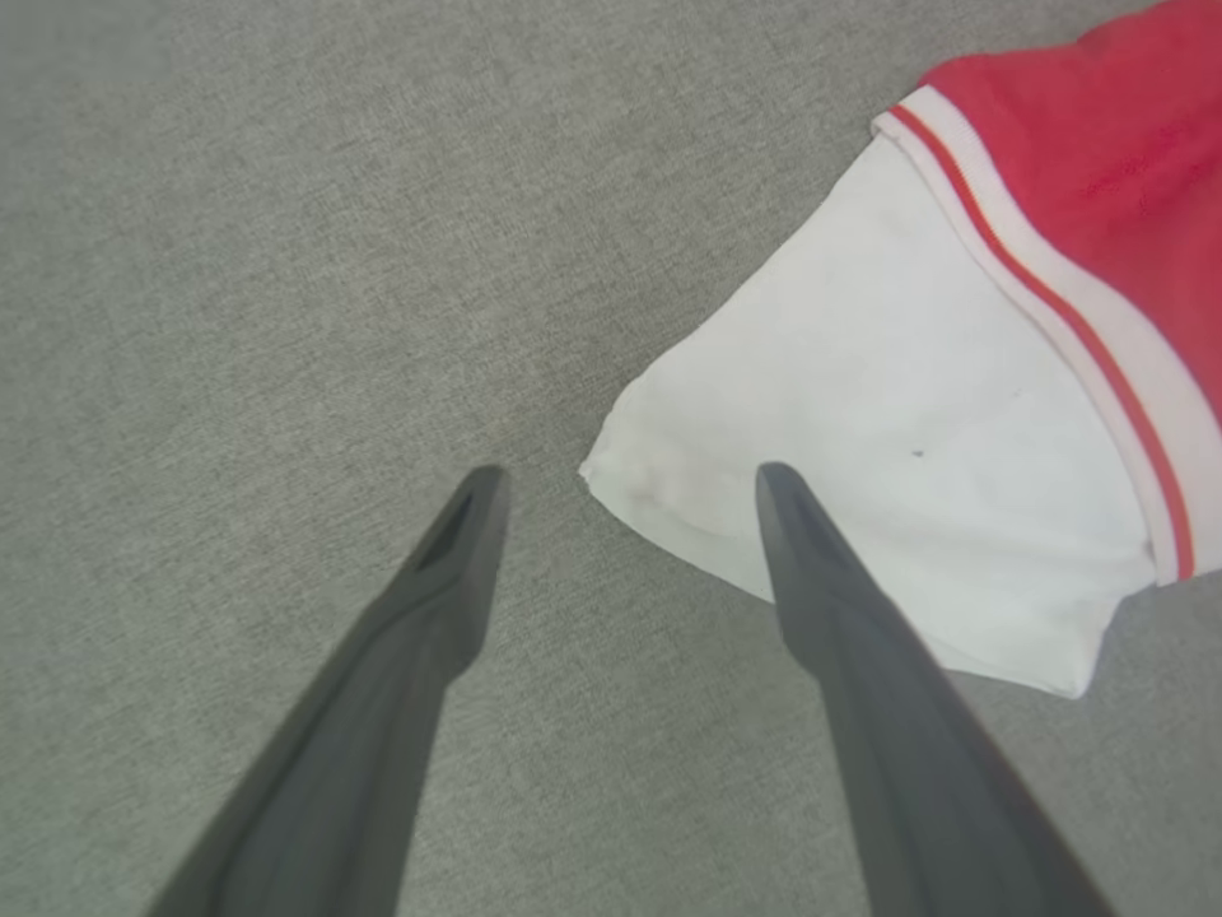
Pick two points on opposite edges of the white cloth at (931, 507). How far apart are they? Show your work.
True size ≈ 13.1 cm
Edges: (727, 303), (1093, 669)
Size in pixels = √((1093 - 727)² + (669 - 303)²) = 518 px
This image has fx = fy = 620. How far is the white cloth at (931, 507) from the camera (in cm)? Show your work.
Depth = focal length · true size / size in pixels = 620 · 13.1 / 518 = 15.7 cm
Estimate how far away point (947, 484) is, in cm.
15.5
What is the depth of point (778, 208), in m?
0.171
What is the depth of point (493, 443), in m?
0.163
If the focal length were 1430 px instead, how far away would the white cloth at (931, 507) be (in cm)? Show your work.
Depth = focal length · true size / size in pixels = 1430 · 13.1 / 518 = 36.2 cm
